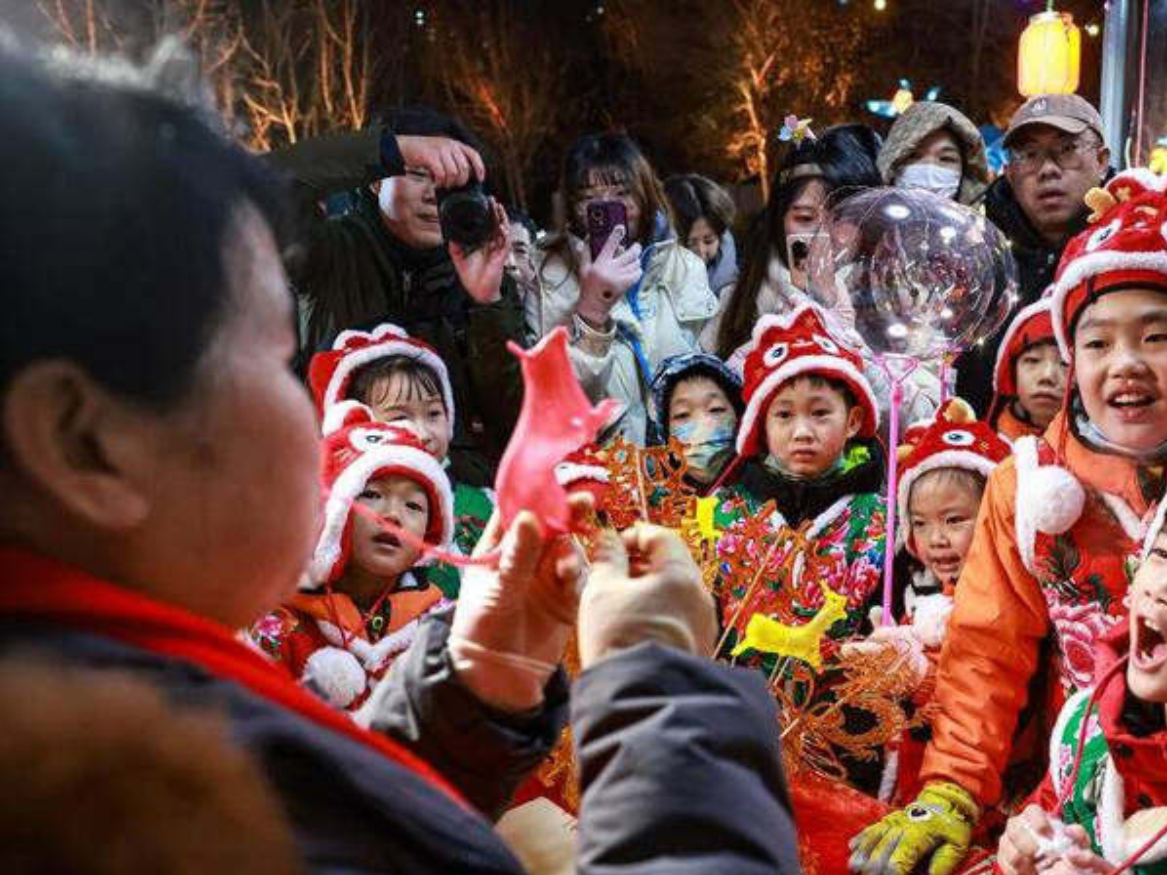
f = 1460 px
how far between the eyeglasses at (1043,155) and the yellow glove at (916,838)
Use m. approximately 1.314 m
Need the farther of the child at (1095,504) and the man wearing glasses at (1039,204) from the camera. the man wearing glasses
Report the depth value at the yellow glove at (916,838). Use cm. approximately 139.5 cm
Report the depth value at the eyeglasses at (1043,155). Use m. approximately 2.326 m
